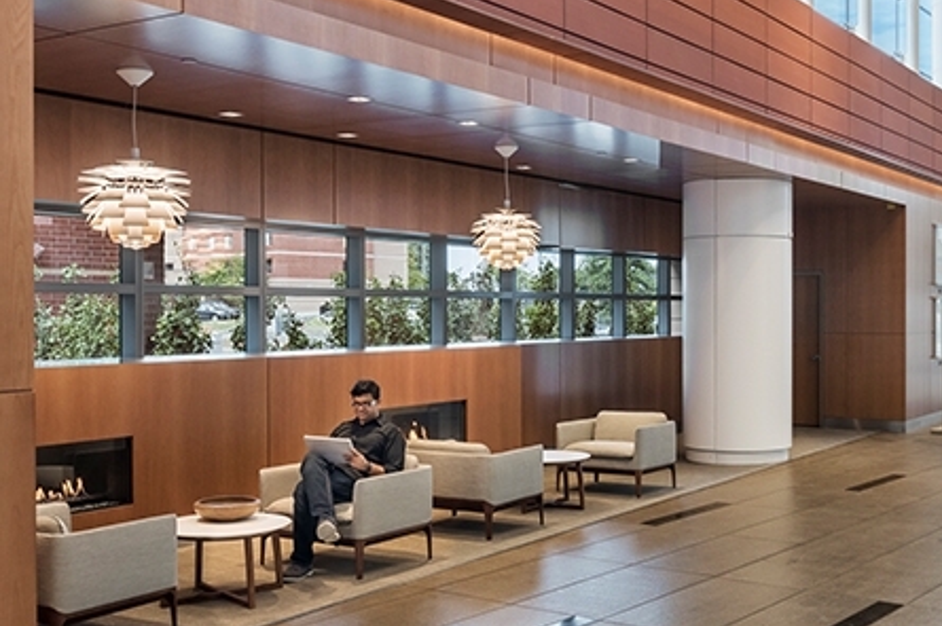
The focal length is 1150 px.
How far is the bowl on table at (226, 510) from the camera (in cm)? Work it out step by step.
Endpoints: (194, 510), (259, 508)
Physical span ~ 38.3 cm
Apparent span = sqrt((259 - 194)**2 + (510 - 508)**2) = 65 px
Distance from the camera = focal length * physical span / apparent span = 1150 * 38.3 / 65 = 677.6 cm
